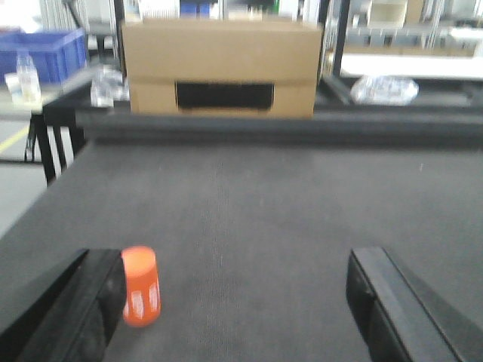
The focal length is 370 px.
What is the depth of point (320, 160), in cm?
86.2
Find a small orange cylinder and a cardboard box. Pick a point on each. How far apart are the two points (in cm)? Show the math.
Small orange cylinder: pixel (141, 285), depth ≈ 41.5 cm
Cardboard box: pixel (219, 68), depth ≈ 86.8 cm
Gap in the image plane ≈ 36.6 cm
Depth gap = 86.8 − 41.5 = 45.3 cm
Straight-line distance = √(gap in the image plane² + depth gap²) = √(36.6² + 45.3²) = 58.2 cm
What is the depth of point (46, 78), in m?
1.407
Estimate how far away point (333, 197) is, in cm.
71.8
